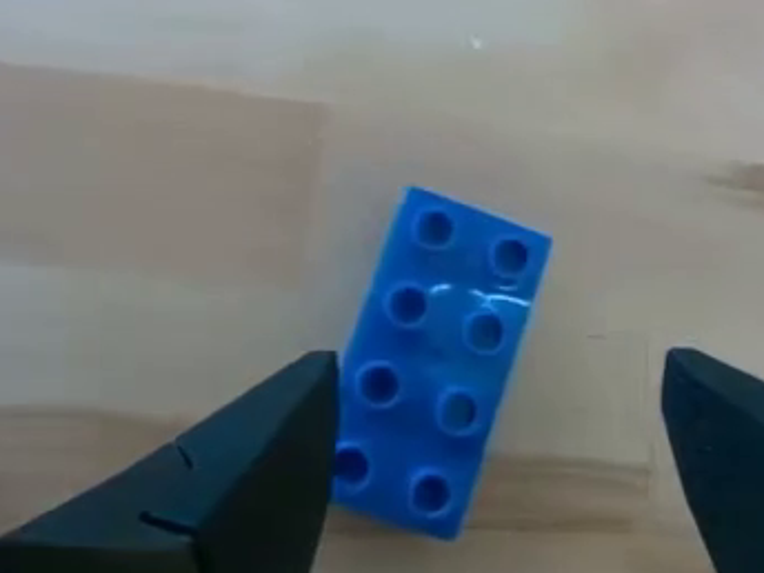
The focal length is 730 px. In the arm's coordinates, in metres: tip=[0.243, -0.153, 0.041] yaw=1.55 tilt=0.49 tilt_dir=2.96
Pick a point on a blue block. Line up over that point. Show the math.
Blue block: pixel (445, 360)
Where the gripper would land: (487, 382)
Gap right in the image ≈ -0.008 m
Gap up in the image ≈ 0.005 m
Image right, in the arm's axes = (cos(yaw), sin(yaw)) = (cos(1.55), sin(1.55)) = (0.021, 1.000)
Image up, in the arm's axes = (-sin(yaw), cos(yaw)) = (-1.000, 0.021)
Move = gap right × image right + gap up × image up = -0.008 × (0.021, 1.000) + 0.005 × (-1.000, 0.021) = (-0.005, -0.008) m
Target = tip + move = (0.243, -0.153) + (-0.005, -0.008) = (0.238, -0.161) m
Length of the move = √((-0.005)² + (-0.008)²) = 0.009 m
Lined up to begin with (within 0.02 m)? 0.009 < 0.02, so yes
